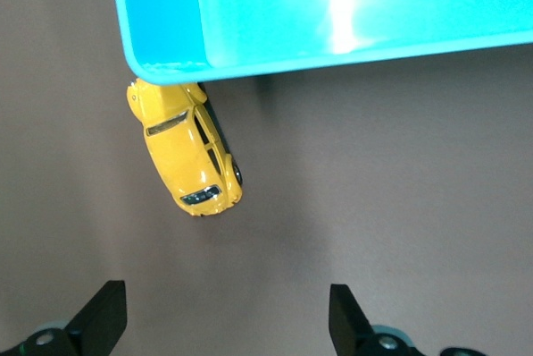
Relative to the jaws, the side-to-side position of the yellow car at (195, 163) is 2.4 centimeters to the left.
The turquoise bin at (204, 16) sits 17.5 centimeters from the gripper's fingertips.
The estimated depth of the yellow car at (195, 163) from the camera is 21.9 centimeters.
